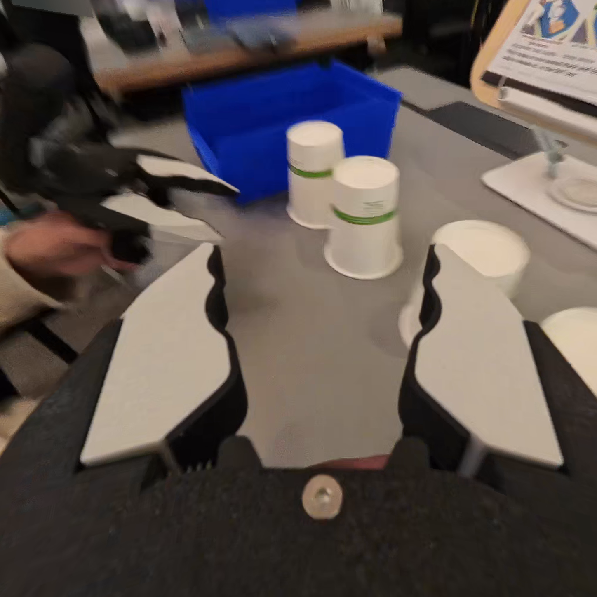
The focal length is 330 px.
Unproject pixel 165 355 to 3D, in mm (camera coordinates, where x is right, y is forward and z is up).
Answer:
(-30, 81, -12)

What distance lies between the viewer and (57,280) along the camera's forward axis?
0.367 meters

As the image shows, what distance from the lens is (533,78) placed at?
32.7 cm

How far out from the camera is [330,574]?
0.045 meters

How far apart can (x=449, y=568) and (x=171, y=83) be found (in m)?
0.993

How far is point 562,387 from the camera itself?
68mm

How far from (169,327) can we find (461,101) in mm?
811

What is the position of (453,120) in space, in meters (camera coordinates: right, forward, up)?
(0.306, 0.596, 0.352)

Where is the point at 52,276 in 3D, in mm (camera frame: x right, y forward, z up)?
(-245, 357, 26)

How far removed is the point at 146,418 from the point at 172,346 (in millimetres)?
18

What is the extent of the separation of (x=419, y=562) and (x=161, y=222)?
280mm

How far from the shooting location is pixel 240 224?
1.499ft

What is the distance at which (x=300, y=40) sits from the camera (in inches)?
28.29

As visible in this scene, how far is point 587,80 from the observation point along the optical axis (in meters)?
0.287

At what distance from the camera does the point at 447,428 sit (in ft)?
0.215

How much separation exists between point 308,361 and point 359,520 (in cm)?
26.4

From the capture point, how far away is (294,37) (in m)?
0.659

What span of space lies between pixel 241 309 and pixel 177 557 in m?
0.316
